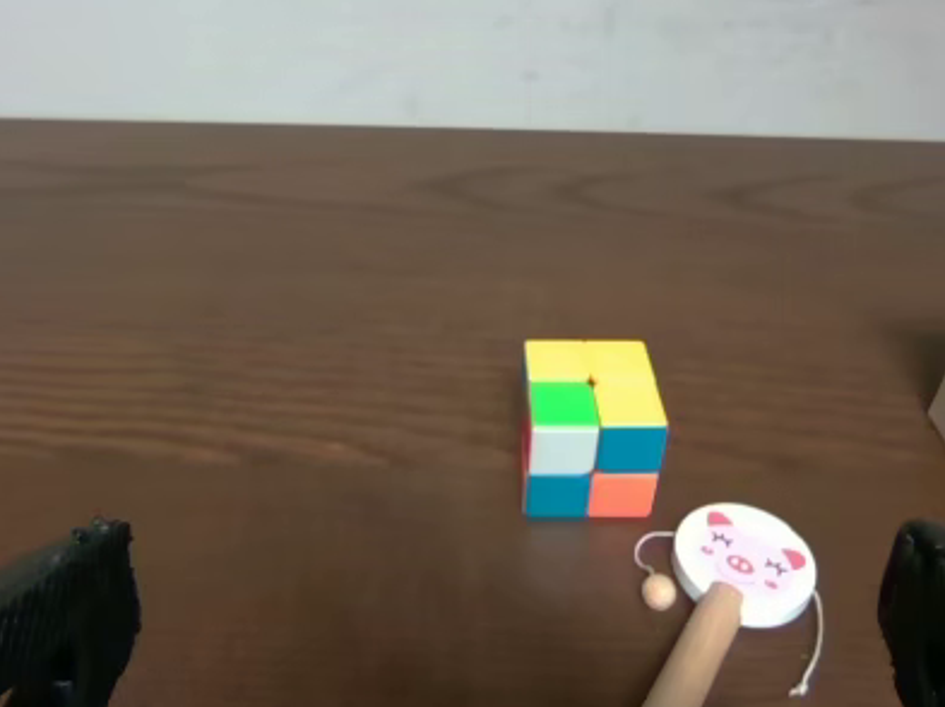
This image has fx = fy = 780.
Measured across, the multicoloured cube comes to 4.9 cm.
The distance between the lens and the multicoloured cube is 27.9 cm.
